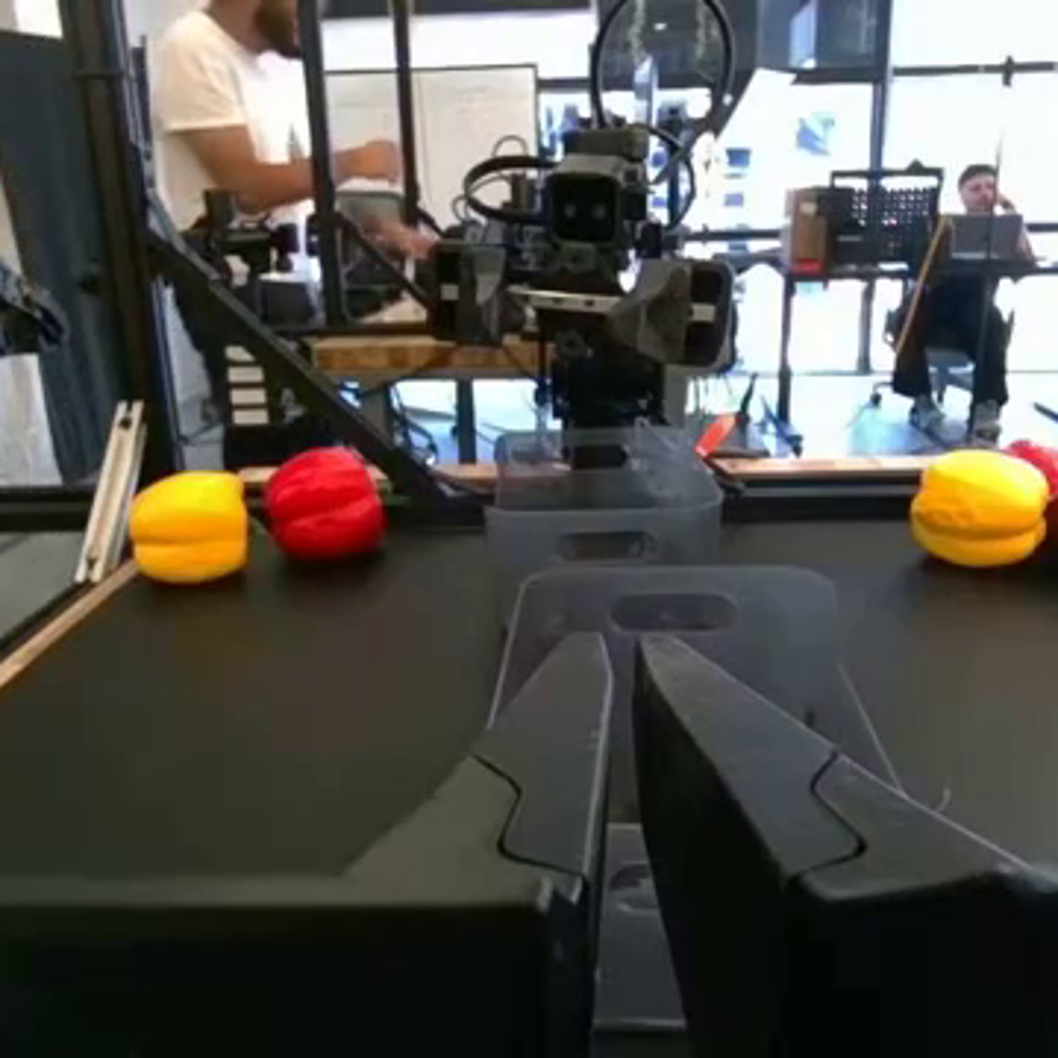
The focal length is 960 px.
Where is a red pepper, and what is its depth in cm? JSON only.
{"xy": [321, 489], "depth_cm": 71.2}
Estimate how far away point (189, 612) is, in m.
0.669
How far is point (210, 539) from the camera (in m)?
0.675
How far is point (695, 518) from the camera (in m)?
0.622
